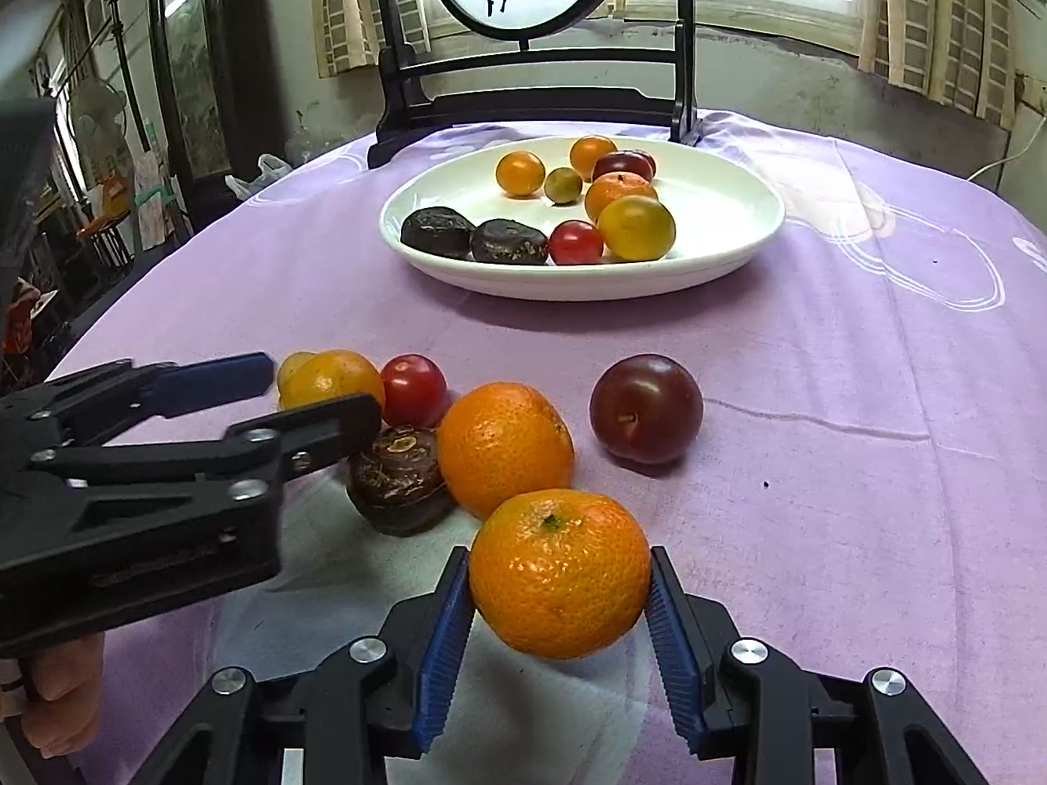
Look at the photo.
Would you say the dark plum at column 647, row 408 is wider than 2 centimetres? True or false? True.
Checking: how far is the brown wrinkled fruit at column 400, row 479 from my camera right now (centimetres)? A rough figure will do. About 15 centimetres.
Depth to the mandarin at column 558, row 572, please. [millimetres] About 97 millimetres.
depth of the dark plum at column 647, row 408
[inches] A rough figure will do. About 6 inches.
